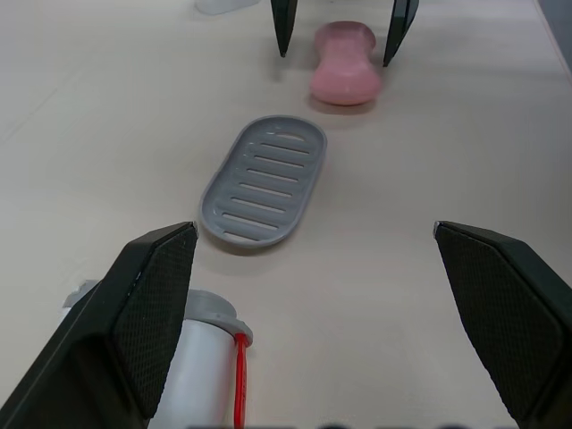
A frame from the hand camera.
From where the picture was taken, the spot at (168, 357) is about 77mm away.
Seen from the camera, the spot at (185, 288) lies at a depth of 93mm.
Looking at the spot at (504, 354) and the spot at (257, 186), the one further back is the spot at (257, 186).
The distance between the camera and the spot at (193, 377) comes out to 114mm.
The scene depth at the spot at (264, 212) is 194mm.
The z-distance from the camera to the spot at (296, 201) is 198mm.
